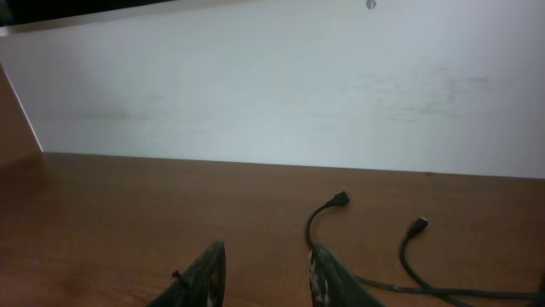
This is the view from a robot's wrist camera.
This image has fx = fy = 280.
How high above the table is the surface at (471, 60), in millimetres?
about 224 mm
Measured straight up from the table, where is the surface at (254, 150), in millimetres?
about 35 mm
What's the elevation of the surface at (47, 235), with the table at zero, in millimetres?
about 0 mm
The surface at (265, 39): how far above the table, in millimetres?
about 287 mm
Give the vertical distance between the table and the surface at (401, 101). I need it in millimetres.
about 152 mm
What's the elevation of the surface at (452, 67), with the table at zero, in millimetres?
about 214 mm
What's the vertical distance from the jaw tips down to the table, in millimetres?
about 218 mm
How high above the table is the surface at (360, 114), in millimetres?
about 126 mm
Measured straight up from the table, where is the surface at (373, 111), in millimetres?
about 131 mm
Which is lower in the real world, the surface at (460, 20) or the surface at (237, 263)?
the surface at (237, 263)
